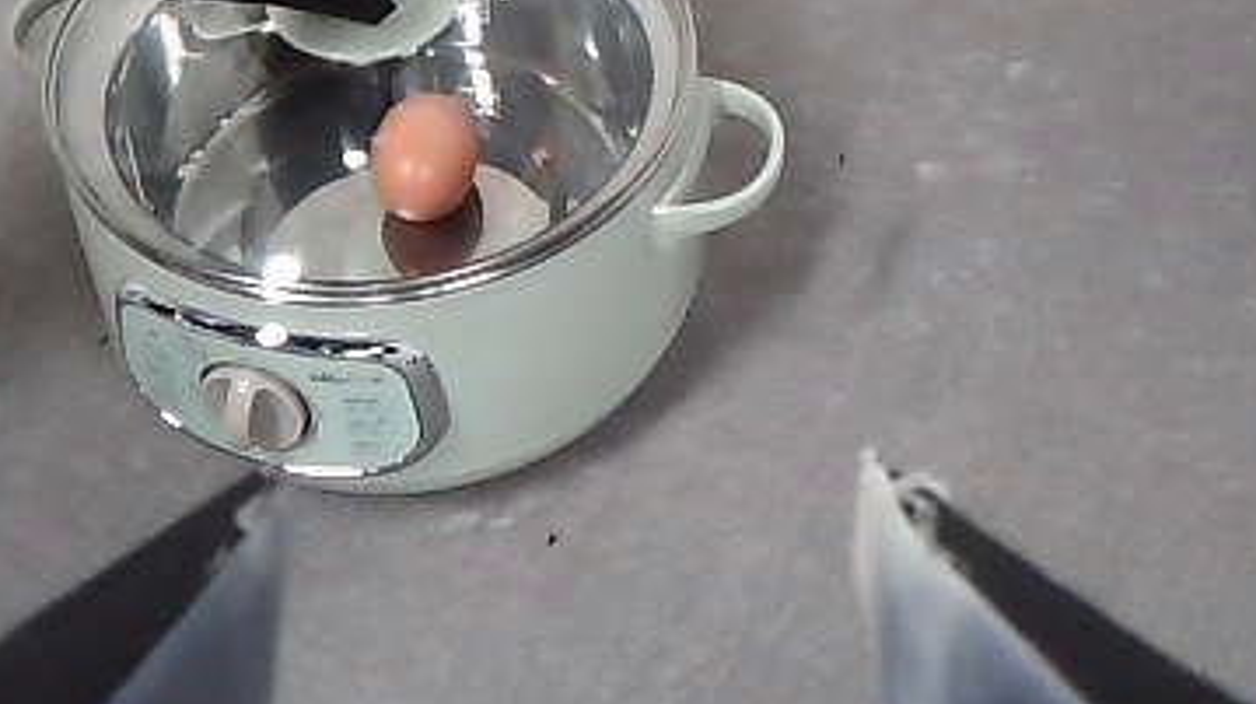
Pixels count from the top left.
Operator: If the egg at (428,138) started tipping sideways toward the lid, which side of the egg at (428,138), left or right as the camera sees it, would need a brace?
Robot: left
Operator: Knock the lid into the egg at (428,138): which way does the egg at (428,138) go on camera, left or right?
Robot: right
